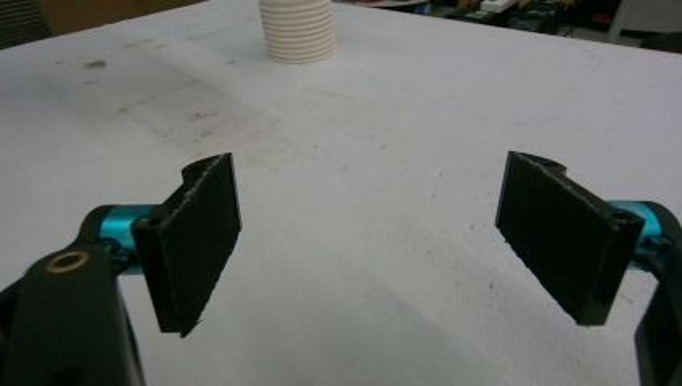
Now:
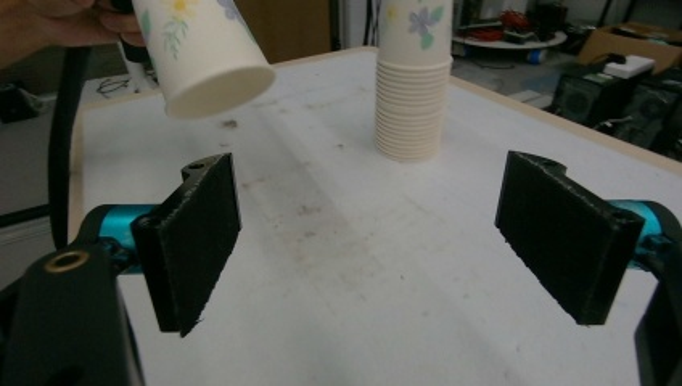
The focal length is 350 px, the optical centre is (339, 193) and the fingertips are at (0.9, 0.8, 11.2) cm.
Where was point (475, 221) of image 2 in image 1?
[382, 92]
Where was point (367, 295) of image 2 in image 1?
[279, 167]
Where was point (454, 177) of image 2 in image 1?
[355, 67]
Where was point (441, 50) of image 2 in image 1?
out of view
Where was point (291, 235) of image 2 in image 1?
[186, 138]
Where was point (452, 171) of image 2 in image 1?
[353, 62]
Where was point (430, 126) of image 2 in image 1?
[324, 34]
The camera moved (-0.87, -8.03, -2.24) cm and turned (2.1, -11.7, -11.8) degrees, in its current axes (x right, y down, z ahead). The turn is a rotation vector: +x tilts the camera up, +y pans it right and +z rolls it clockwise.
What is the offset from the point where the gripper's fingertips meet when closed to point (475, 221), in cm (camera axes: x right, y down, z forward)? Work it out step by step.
Match in image 1: (382, 92)
Lens distortion: small
Without the rotation = (382, 92) rotated by (-2.1, 11.7, 11.8) degrees = (476, 120)
Parallax in y = 120 − 221 = -101 px
Pixels from centre = 120 − 193 = -73 px
Depth = (focal length × move down − pixels from centre × move ahead) / parallax = (350 × (-8.03) − (-73) × (-2.24)) / (-101) = (-2810.5 − 163.52) / (-101) = -2974.02 / (-101) = 29.4 cm
Right of the camera = (x − centre x) × depth / focal length = (475 − 339) × 29.4 / 350 = 11.4 cm
Down from the camera = (y − centre y) × depth / focal length = (221 − 193) × 29.4 / 350 = 2.4 cm
From the fingertips = (right, down, depth) − fingertips = (11.4, 2.4, 29.4) − (0.9, 0.8, 11.2) = (10.5, 1.6, 18.2) cm
Would the fingertips close on that exact spot? no
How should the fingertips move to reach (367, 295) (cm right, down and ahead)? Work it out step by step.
Match in image 1: (279, 167)
Lens distortion: small
Without the rotation = (279, 167) rotated by (-2.1, 11.7, 11.8) degrees = (356, 176)
Parallax in y = 176 − 295 = -119 px
Pixels from centre = 176 − 193 = -17 px
Depth = (focal length × move down − pixels from centre × move ahead) / parallax = (350 × (-8.03) − (-17) × (-2.24)) / (-119) = (-2810.5 − 38.08) / (-119) = -2848.58 / (-119) = 23.9 cm
Right of the camera = (x − centre x) × depth / focal length = (367 − 339) × 23.9 / 350 = 1.9 cm
Down from the camera = (y − centre y) × depth / focal length = (295 − 193) × 23.9 / 350 = 7.0 cm
From the fingertips = (right, down, depth) − fingertips = (1.9, 7.0, 23.9) − (0.9, 0.8, 11.2) = (1.0, 6.2, 12.7) cm
Would the fingertips close on that exact spot? no
